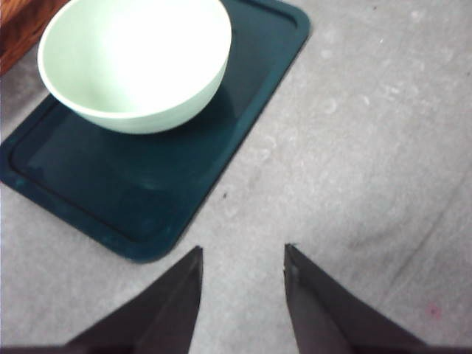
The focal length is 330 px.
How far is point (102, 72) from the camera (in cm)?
27.2
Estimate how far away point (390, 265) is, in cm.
22.9
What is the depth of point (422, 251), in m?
0.232
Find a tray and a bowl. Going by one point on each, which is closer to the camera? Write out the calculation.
Tray: at (131, 191), depth ≈ 25.0 cm
Bowl: at (136, 66), depth ≈ 28.6 cm
Comparison: 25.0 < 28.6
Answer: tray
